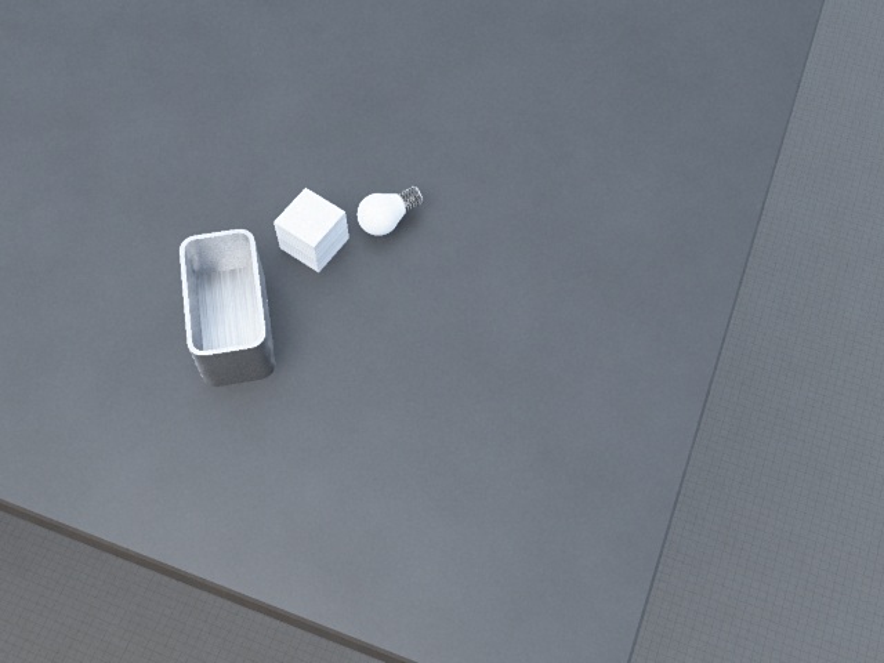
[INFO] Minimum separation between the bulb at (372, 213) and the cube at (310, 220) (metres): 0.009
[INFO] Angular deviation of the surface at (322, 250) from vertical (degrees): 0
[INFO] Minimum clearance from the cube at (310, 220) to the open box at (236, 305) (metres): 0.020
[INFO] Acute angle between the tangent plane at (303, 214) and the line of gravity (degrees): 90
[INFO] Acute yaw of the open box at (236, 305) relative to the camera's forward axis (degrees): 10
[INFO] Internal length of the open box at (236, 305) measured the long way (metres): 0.078
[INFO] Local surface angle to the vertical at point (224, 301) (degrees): 90
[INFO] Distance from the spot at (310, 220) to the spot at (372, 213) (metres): 0.041
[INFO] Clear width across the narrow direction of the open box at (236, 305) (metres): 0.040
